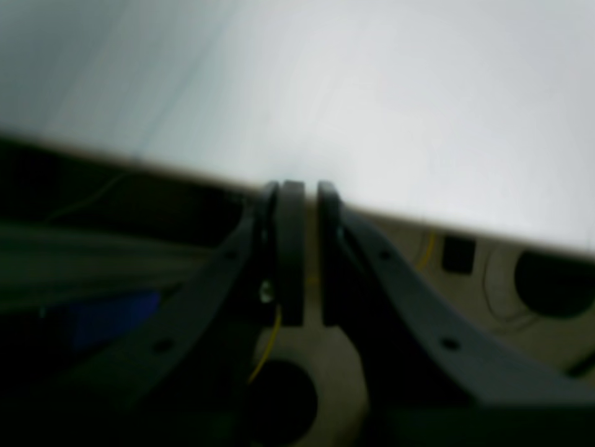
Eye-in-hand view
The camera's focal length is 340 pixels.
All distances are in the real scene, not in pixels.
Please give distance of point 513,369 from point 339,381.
roughly 880 millimetres
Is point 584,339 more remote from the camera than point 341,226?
Yep.
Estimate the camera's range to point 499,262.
831 millimetres.
